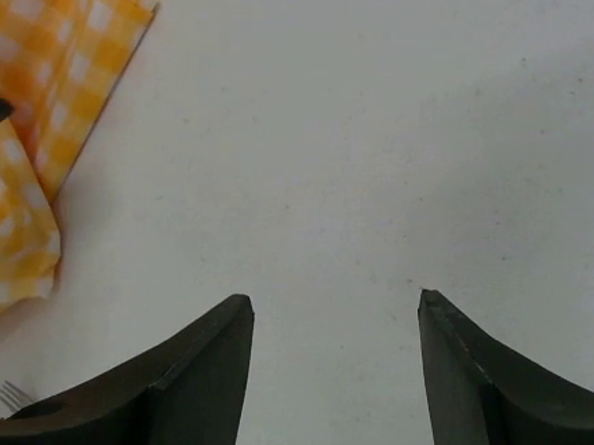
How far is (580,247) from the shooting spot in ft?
0.72

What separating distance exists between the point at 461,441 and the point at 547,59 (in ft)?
0.71

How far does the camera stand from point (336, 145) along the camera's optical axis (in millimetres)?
330

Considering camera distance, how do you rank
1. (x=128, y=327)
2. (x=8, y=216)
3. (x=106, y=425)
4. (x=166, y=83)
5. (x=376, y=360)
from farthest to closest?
1. (x=8, y=216)
2. (x=166, y=83)
3. (x=128, y=327)
4. (x=376, y=360)
5. (x=106, y=425)

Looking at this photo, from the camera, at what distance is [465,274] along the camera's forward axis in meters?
0.25

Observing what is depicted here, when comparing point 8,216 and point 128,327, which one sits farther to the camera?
point 8,216

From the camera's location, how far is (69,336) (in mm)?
483

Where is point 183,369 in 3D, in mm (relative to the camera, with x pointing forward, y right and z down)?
(94, -19, 25)

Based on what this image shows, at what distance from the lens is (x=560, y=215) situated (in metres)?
0.23

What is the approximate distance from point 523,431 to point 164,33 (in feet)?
1.66

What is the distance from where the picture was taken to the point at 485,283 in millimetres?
243

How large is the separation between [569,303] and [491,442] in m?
0.17

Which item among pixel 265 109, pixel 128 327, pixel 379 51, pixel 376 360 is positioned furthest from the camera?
pixel 128 327

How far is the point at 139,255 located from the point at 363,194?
211 mm

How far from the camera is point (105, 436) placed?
0.07 meters

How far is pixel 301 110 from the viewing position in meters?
0.36

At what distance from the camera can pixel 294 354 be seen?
1.025ft

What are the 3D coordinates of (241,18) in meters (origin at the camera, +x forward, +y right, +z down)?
(0.428, -0.042, -0.157)

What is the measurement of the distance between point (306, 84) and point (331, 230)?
105 millimetres

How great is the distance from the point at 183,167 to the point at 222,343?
1.069ft

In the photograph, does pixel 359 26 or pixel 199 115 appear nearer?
pixel 359 26

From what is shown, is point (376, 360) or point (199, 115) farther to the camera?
point (199, 115)

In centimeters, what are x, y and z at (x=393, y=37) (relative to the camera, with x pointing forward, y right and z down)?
(32.1, 5.7, -10.9)
